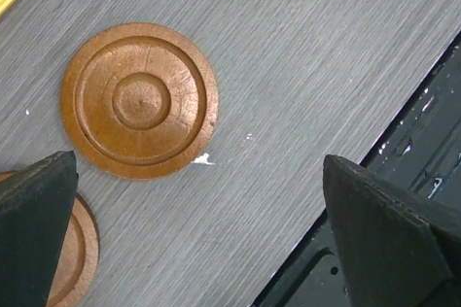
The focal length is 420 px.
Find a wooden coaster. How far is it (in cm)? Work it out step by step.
Pixel: (140, 101)
Opposite edges: (61, 101), (217, 101)
Span in pixels = 217 − 61 = 156 px
Physical span ≈ 10.7 cm
Depth = focal length × physical span / span in pixels = 420 × 10.7 / 156 = 28.8 cm
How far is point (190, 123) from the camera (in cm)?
30.1
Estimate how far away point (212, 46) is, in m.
0.310
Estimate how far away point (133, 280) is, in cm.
30.6
